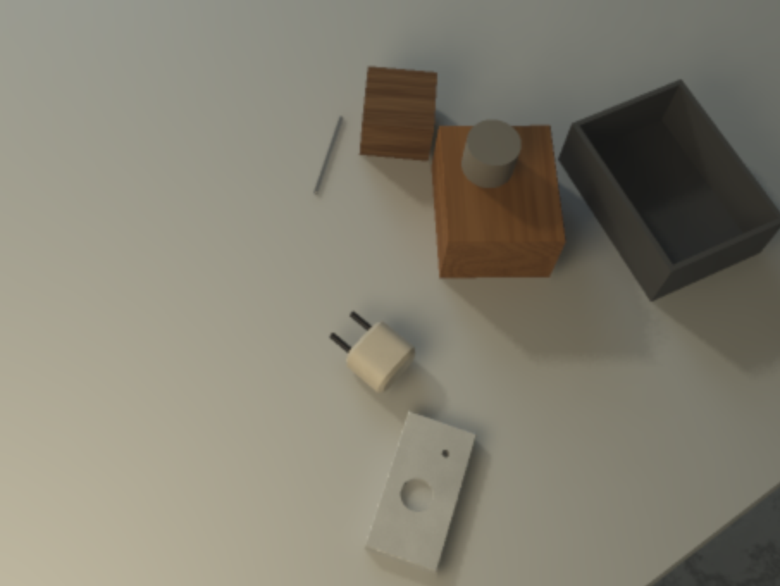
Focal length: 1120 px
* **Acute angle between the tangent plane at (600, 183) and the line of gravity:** 1 deg
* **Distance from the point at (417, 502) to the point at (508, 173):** 8.0 inches
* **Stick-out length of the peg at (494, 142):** 1.1 inches
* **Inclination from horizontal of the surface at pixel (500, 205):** 0 deg
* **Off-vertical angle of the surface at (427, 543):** 90 deg
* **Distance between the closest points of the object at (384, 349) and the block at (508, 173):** 2.1 inches
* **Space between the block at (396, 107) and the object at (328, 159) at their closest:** 0.5 inches
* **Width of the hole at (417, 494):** 0.8 inches
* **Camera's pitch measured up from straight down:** 24 deg
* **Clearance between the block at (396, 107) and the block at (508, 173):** 0.2 inches
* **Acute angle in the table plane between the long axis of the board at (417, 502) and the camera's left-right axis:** 72 deg
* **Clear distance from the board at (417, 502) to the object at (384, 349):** 0.7 inches
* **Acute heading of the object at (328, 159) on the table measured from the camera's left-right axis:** 75 deg
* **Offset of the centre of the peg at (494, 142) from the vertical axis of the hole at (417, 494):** 7.9 inches
